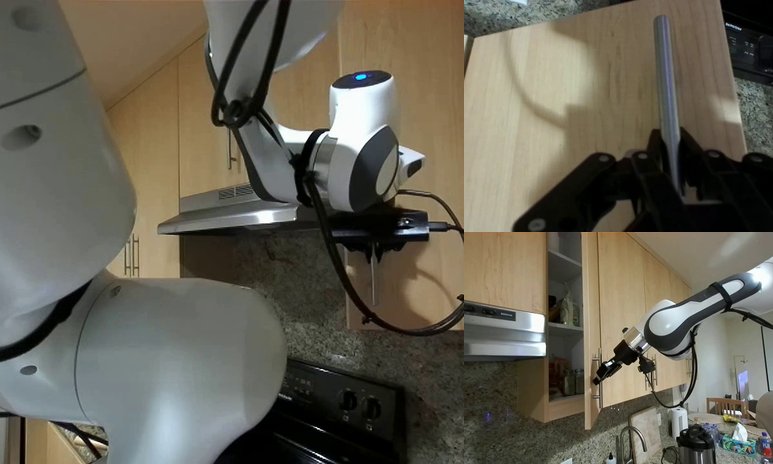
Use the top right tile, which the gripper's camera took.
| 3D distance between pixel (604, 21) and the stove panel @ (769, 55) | 830 mm |
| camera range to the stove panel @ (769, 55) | 865 mm |
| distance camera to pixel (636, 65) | 203 mm |
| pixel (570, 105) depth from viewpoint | 215 mm |
